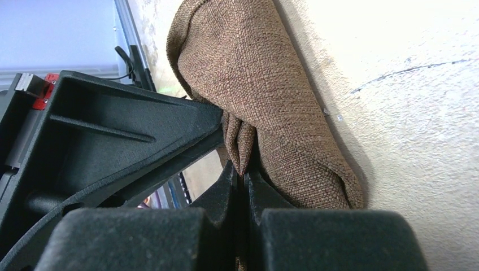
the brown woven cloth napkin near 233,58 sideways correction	3 millimetres left
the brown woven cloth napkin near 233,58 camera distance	98 millimetres
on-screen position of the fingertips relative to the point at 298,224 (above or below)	above
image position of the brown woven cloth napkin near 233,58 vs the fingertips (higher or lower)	higher
